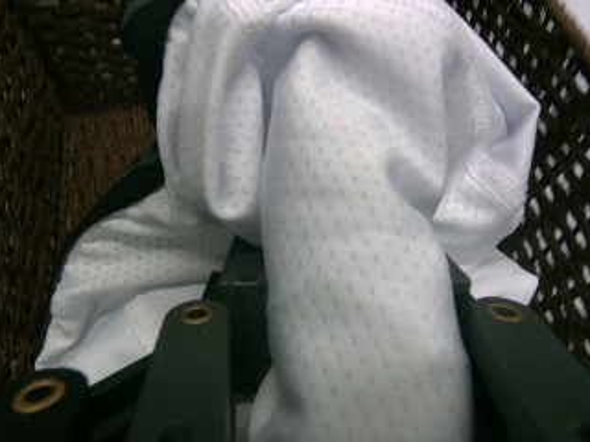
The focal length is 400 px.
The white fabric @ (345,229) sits 0.072 meters from the camera.
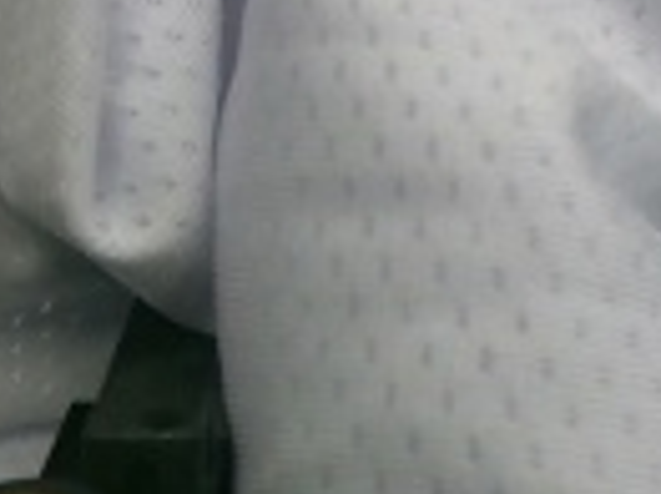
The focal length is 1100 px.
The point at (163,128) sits 0.084 meters from the camera.
